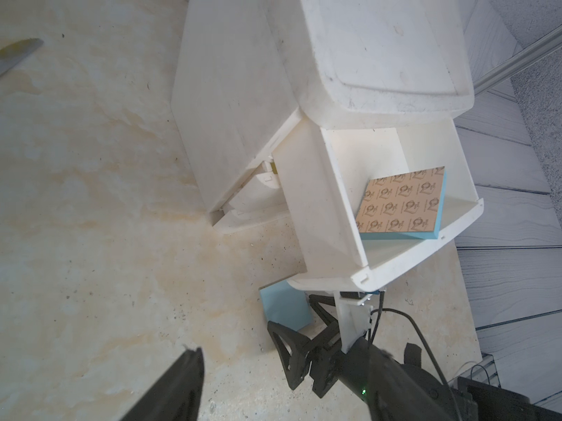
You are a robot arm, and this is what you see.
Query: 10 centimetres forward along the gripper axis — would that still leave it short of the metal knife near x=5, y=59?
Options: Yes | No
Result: Yes
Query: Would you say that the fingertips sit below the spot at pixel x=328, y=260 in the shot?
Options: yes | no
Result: yes
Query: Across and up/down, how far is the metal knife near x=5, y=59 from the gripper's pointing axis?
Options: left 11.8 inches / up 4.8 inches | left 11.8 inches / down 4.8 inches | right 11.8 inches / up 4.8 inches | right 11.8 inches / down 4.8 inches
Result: left 11.8 inches / up 4.8 inches
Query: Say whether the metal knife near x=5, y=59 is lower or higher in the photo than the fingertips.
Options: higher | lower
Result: higher
